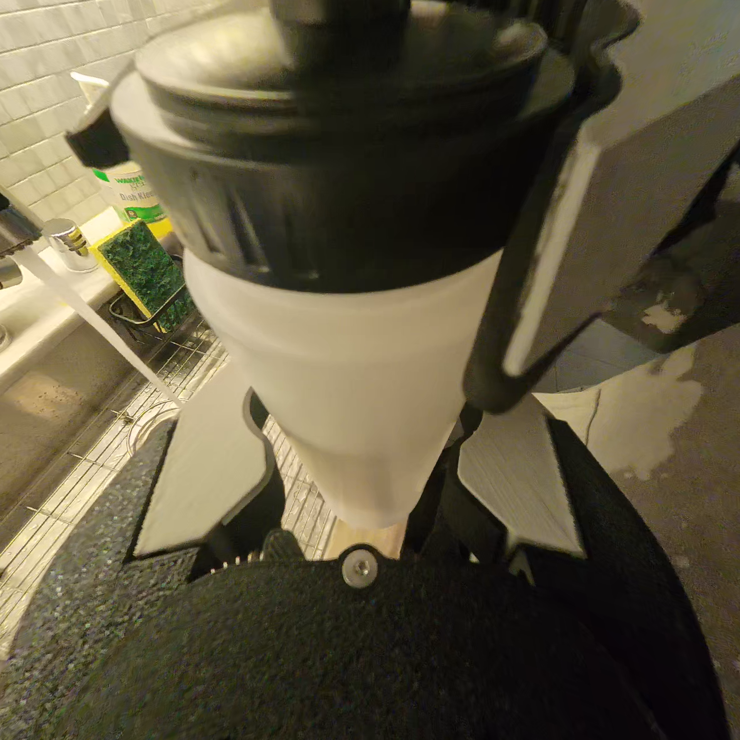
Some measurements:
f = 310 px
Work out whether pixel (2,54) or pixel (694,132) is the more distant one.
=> pixel (2,54)
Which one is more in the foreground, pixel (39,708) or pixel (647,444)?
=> pixel (39,708)
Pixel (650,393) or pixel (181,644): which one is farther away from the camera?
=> pixel (650,393)
